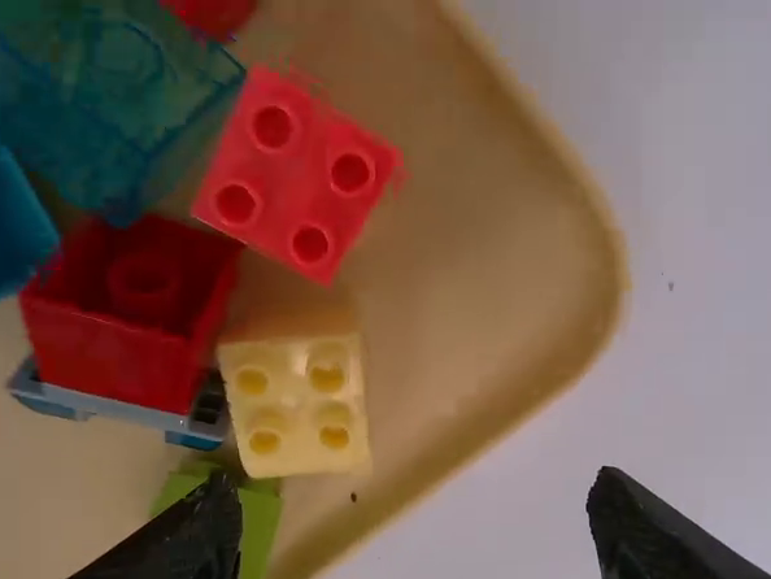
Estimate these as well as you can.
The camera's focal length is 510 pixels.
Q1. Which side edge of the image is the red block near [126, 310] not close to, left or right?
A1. right

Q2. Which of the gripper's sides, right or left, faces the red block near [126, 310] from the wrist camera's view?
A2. left

